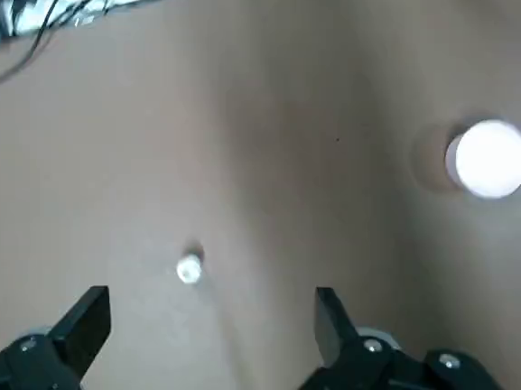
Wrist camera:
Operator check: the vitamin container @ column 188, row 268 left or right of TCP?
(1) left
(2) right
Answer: 1
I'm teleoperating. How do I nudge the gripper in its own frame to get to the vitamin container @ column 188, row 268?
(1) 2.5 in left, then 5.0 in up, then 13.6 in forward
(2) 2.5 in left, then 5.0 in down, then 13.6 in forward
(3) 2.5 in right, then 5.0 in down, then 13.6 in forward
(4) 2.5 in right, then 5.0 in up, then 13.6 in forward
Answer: 2
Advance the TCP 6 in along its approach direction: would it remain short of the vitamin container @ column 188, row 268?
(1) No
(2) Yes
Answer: 2
